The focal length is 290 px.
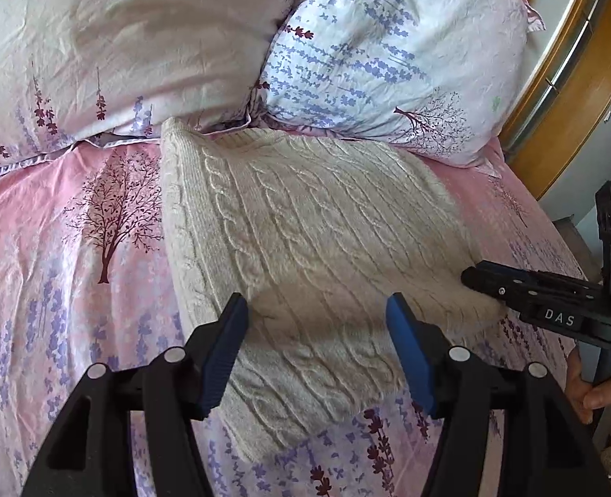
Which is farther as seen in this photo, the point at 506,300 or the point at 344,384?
the point at 506,300

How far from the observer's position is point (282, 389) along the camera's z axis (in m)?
0.12

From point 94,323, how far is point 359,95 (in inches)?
11.85

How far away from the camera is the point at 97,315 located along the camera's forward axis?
0.14 m

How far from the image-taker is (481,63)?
0.25 meters

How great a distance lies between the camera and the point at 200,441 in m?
0.12

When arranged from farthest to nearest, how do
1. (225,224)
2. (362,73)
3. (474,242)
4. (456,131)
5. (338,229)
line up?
(456,131), (362,73), (474,242), (338,229), (225,224)

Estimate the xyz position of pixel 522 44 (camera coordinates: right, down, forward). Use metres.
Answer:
(0.337, -0.313, 0.256)

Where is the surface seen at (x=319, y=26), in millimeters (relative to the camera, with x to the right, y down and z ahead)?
(11, -202, 203)

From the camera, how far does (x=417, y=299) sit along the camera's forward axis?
0.15 metres

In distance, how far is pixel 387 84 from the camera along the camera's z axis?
25.4cm

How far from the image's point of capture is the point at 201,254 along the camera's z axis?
132 millimetres

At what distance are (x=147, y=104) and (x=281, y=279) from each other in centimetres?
19.4

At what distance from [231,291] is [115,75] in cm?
19.3

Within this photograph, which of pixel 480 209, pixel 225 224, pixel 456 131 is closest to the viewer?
pixel 225 224

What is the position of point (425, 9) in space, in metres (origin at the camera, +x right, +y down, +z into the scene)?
(0.128, -0.258, 0.206)

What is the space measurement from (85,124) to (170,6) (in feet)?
0.41

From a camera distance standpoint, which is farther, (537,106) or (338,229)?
(537,106)

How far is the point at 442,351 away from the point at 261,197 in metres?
0.12

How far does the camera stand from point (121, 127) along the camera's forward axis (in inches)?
8.05

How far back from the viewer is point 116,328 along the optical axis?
139 mm

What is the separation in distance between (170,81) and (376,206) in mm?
194

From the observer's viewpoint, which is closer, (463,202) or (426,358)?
(426,358)
